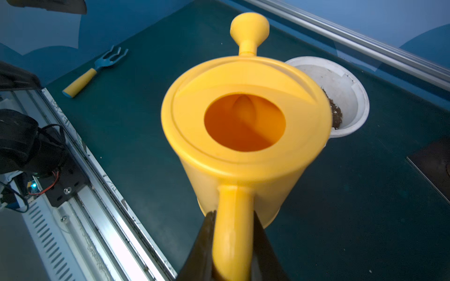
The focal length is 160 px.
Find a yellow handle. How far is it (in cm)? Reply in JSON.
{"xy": [92, 72], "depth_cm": 48.6}
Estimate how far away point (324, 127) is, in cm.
7.7
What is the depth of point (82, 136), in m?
0.41
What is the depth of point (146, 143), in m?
0.40
